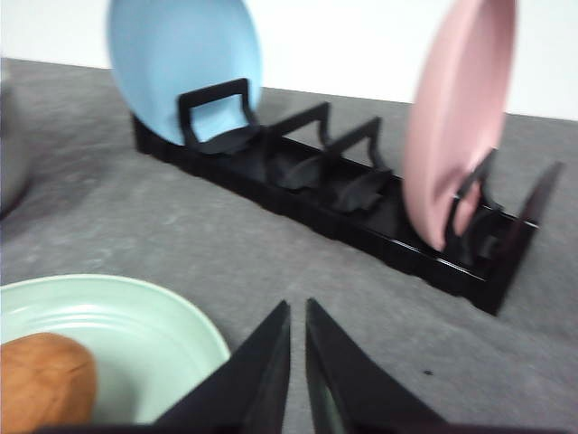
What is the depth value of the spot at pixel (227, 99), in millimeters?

473 millimeters.

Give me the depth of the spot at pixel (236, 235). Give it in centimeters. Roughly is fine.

35 centimeters, roughly.

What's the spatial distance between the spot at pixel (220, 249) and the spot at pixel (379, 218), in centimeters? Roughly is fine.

It comes to 15 centimeters.

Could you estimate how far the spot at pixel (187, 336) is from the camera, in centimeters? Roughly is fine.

That's 24 centimeters.

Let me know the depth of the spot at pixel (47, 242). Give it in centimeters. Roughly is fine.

Maybe 32 centimeters.

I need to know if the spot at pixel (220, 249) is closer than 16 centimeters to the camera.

No

